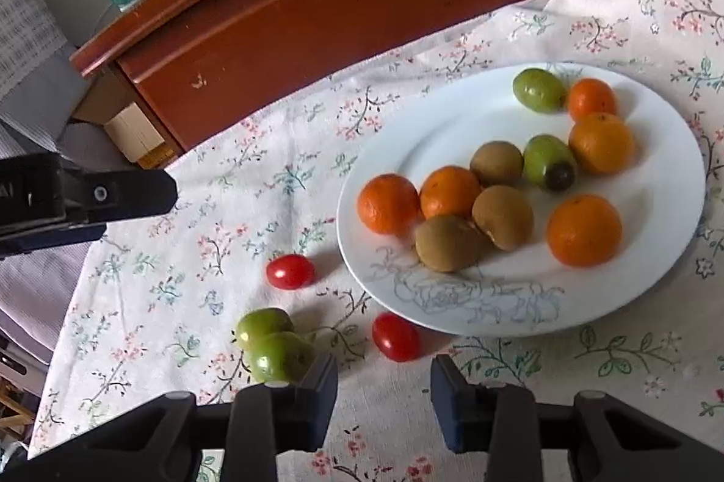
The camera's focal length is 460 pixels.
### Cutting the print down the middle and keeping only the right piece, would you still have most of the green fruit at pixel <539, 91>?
yes

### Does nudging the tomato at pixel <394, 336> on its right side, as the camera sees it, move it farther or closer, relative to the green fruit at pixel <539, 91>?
farther

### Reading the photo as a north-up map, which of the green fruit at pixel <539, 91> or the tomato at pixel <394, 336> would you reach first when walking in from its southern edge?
the tomato

